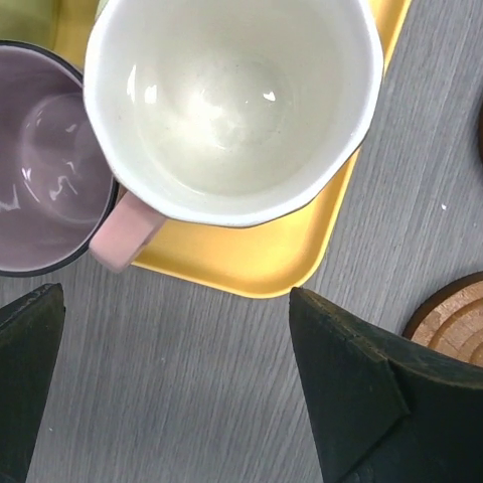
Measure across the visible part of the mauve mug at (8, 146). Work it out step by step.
True size ≈ 8.7 cm
Endpoints: (4, 42), (14, 275)
Size in the image = √((14 - 4)² + (275 - 42)²) = 233 px
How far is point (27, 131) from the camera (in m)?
0.242
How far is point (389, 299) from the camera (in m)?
0.242
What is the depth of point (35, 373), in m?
0.122
